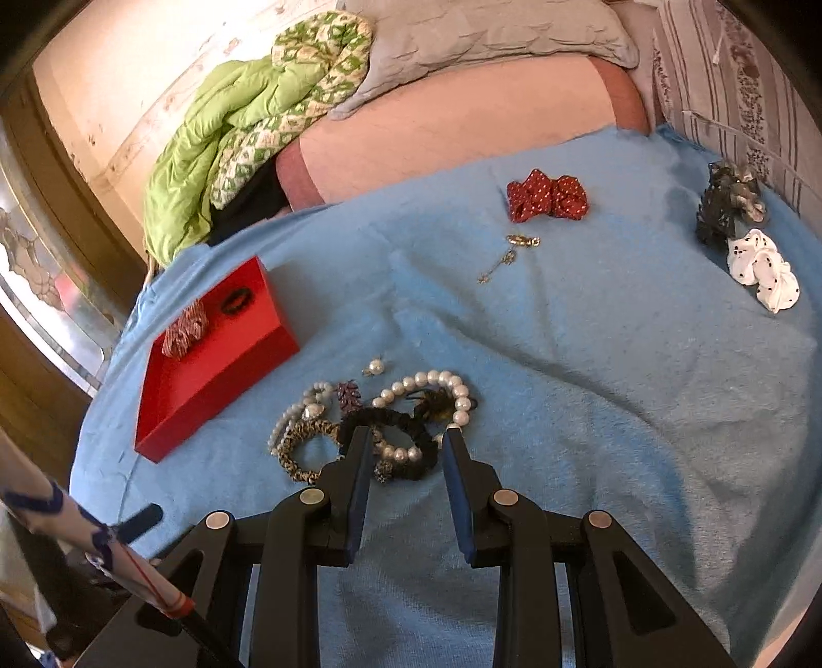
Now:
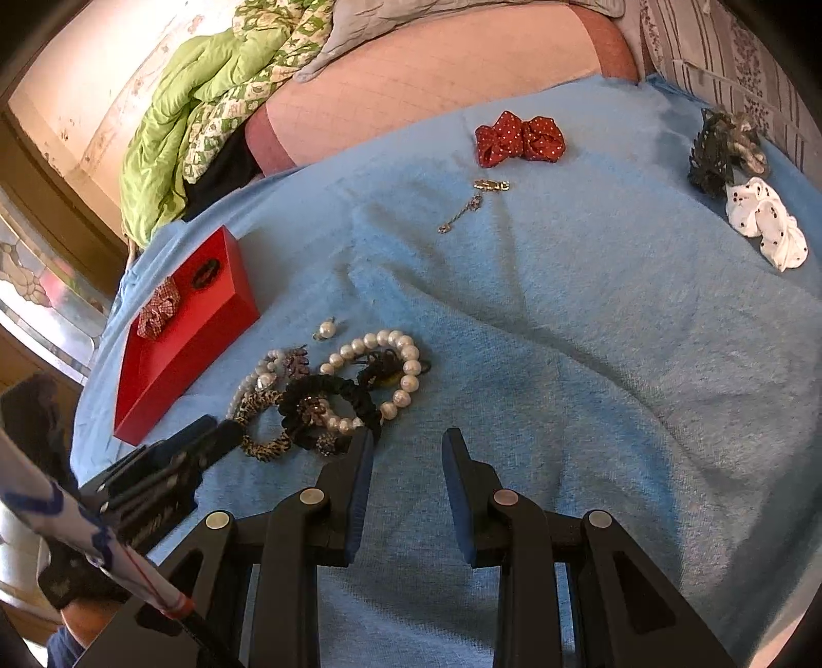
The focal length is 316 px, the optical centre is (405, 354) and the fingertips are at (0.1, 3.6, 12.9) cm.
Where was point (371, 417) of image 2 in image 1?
[428, 447]
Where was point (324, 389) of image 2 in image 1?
[379, 421]
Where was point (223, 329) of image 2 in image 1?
[260, 358]
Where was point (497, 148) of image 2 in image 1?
[528, 206]
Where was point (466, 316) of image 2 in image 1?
[511, 360]
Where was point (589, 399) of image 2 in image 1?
[614, 429]
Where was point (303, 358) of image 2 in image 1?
[354, 392]
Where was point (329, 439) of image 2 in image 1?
[386, 466]
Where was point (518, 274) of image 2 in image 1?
[551, 325]
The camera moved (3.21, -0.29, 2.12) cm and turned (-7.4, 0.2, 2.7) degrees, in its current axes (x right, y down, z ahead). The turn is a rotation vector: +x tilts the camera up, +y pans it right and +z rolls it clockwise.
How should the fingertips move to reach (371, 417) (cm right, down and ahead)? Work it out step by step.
Same point in image 1: (428, 447)
Lens distortion: small
Without the rotation = (428, 447) rotated by (7.4, -0.2, -2.7) degrees = (430, 403)
Shift in x = 430 - 371 = 59 px
Pixels from centre = 430 - 405 = 25 px
Depth = (focal length * move right - pixels from centre * move ahead) / shift = (316 * 3.21 - 25 * 2.12) / 59 = (1014.36 - 53) / 59 = 961.36 / 59 = 16.3 cm
Right of the camera = (x - centre x) * depth / focal length = (371 - 405) * 16.3 / 316 = -1.8 cm
Down from the camera = (y - centre y) * depth / focal length = (417 - 354) * 16.3 / 316 = 3.2 cm
From the fingertips = (right, down, depth) - fingertips = (-1.8, 3.2, 16.3) - (0.1, 3.6, 12.9) = (-1.9, -0.4, 3.4) cm
Between the fingers? no
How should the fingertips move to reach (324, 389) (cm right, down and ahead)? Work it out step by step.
Same point in image 1: (379, 421)
Lens distortion: small
Without the rotation = (379, 421) rotated by (7.4, -0.2, -2.7) degrees = (381, 380)
Shift in x = 381 - 324 = 57 px
Pixels from centre = 381 - 405 = -24 px
Depth = (focal length * move right - pixels from centre * move ahead) / shift = (316 * 3.21 - (-24) * 2.12) / 57 = (1014.36 - (-50.88)) / 57 = 1065.24 / 57 = 18.7 cm
Right of the camera ~ -4.9 cm
Down from the camera ~ 2.2 cm
From the fingertips = (right, down, depth) - fingertips = (-4.9, 2.2, 18.7) - (0.1, 3.6, 12.9) = (-5.0, -1.4, 5.8) cm
Between the fingers? no
